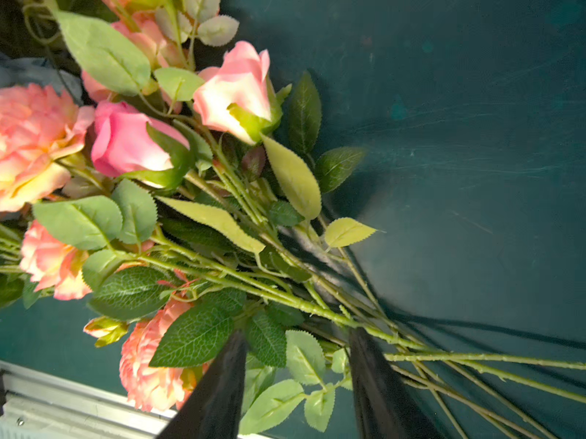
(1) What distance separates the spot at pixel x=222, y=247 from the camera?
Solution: 19.9 centimetres
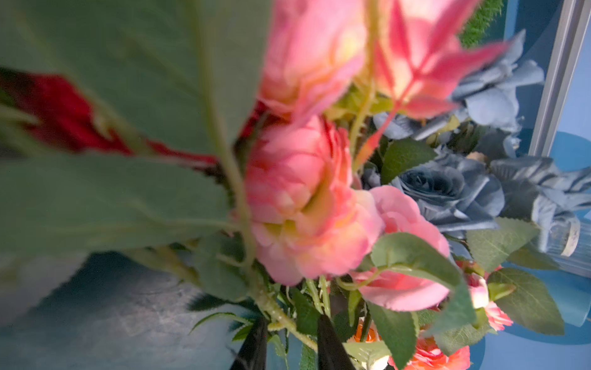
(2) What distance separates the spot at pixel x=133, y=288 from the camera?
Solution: 8.9 centimetres
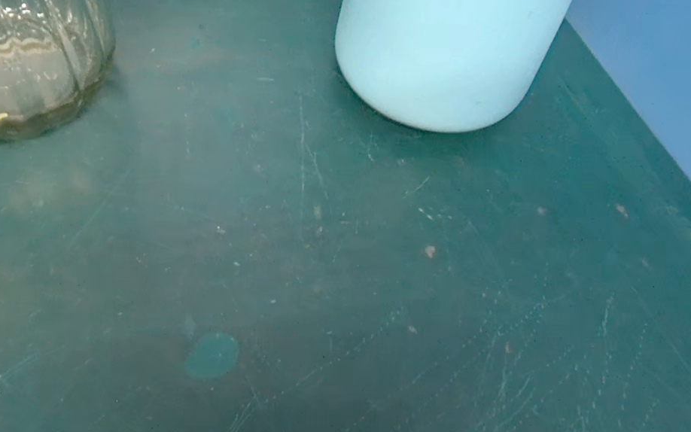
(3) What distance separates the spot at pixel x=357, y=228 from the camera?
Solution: 22.5 centimetres
